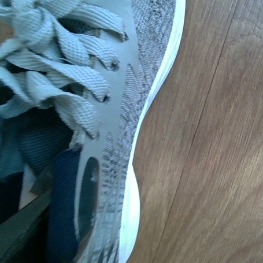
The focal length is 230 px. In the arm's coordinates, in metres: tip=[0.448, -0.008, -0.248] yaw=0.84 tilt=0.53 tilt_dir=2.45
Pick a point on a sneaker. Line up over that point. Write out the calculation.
Sneaker: pixel (122, 101)
Spot straight below the gripper: (168, 156)
Gap right in the picture ≈ -0.022 m
Gap up in the picture ≈ 0.032 m
Picture right, in the arm's axes = (cos(yaw), sin(yaw)) = (cos(0.84), sin(0.84)) = (0.667, 0.745)
Picture up, in the arm's axes = (-sin(yaw), cos(yaw)) = (-0.745, 0.667)
Move = gap right × picture right + gap up × picture up = -0.022 × (0.667, 0.745) + 0.032 × (-0.745, 0.667) = (-0.039, 0.005) m
Goal = tip + move = (0.448, -0.008) + (-0.039, 0.005) = (0.409, -0.003) m
Distance to move = √((-0.039)² + 0.005²) = 0.039 m
Already lined up (within 0.02 m)? 0.039 ≥ 0.02, so no
